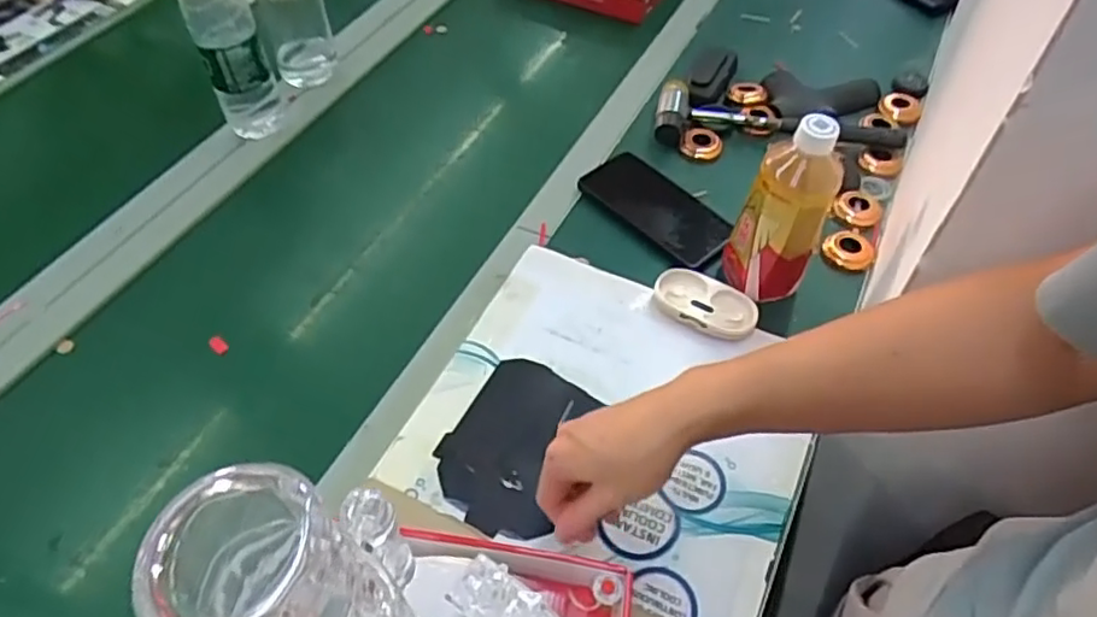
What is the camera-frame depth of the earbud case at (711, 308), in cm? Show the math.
Opposite edges: (655, 282), (756, 327)
Real size parallel to the image plane ~ 10.2 cm
Size in pixels = sqrt((756 - 655)**2 + (327 - 282)**2) = 111 px
Focal length ~ 740 px
Depth = focal length * real size / size in pixels = 740 * 10.2 / 111 = 68.0 cm
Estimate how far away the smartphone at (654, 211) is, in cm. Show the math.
Opposite edges: (599, 166), (718, 253)
Real size parallel to the image plane ~ 15.3 cm
Size in pixels = sqrt((718 - 599)**2 + (253 - 166)**2) = 147 px
Depth = focal length * real size / size in pixels = 740 * 15.3 / 147 = 77.0 cm
